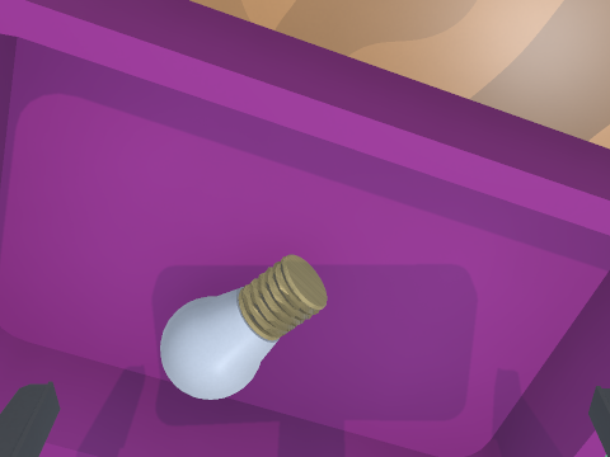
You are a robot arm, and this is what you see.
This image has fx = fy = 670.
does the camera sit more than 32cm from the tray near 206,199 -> Nope
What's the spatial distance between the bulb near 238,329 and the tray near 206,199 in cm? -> 3.5cm
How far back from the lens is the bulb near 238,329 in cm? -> 16.9cm
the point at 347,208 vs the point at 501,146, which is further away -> The point at 347,208
